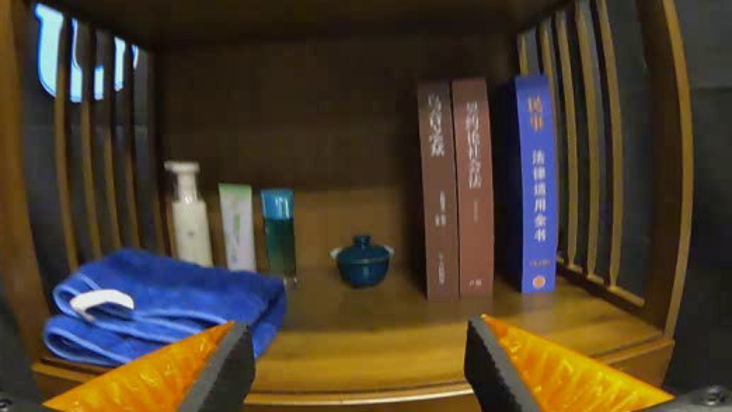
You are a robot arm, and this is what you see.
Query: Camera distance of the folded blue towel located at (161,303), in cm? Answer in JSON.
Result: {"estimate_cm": 36.0}
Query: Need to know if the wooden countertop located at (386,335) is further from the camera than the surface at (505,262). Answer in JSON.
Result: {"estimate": false}
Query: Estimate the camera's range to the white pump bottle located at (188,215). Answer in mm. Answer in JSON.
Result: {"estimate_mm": 528}
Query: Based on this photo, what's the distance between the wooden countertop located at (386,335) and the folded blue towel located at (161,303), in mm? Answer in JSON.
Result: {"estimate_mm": 204}
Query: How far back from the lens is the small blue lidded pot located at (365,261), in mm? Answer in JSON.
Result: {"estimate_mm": 535}
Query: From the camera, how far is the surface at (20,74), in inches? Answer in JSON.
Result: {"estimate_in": 11.5}
